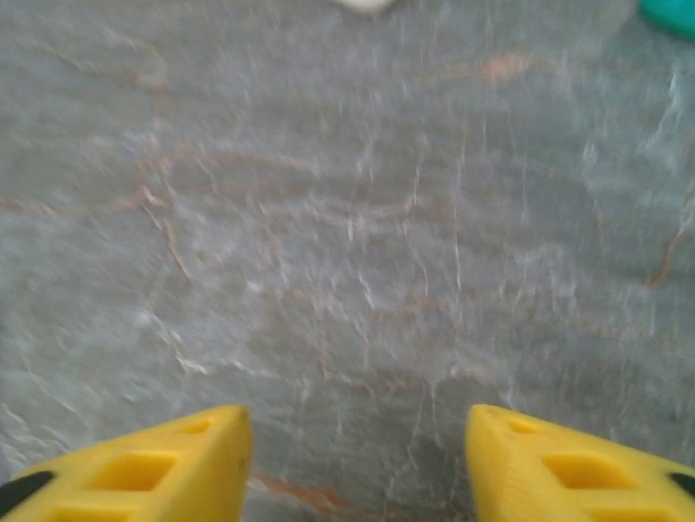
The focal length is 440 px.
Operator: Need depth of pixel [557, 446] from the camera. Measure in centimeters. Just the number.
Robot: 7.1
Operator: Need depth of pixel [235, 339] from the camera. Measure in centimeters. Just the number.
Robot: 14.2
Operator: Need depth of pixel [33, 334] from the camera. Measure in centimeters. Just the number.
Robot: 15.6
